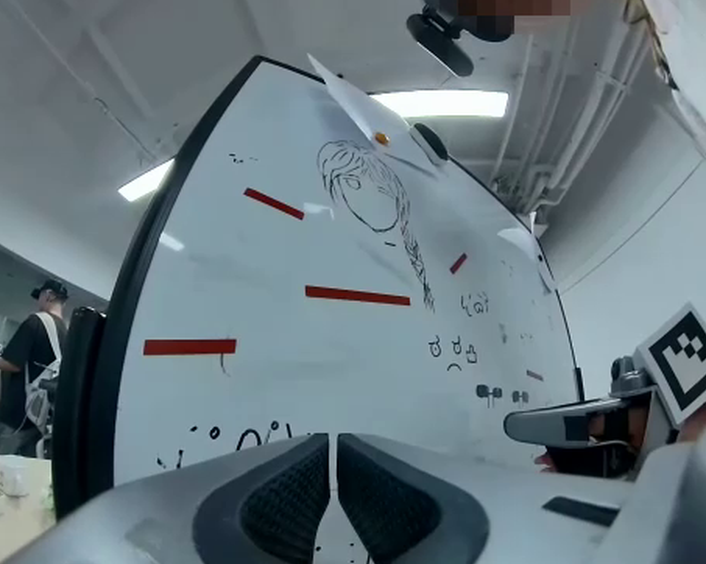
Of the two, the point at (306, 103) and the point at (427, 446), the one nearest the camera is the point at (427, 446).
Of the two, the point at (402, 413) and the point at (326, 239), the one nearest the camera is the point at (402, 413).
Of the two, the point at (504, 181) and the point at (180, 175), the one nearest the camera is the point at (180, 175).
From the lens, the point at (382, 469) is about 3 in away.
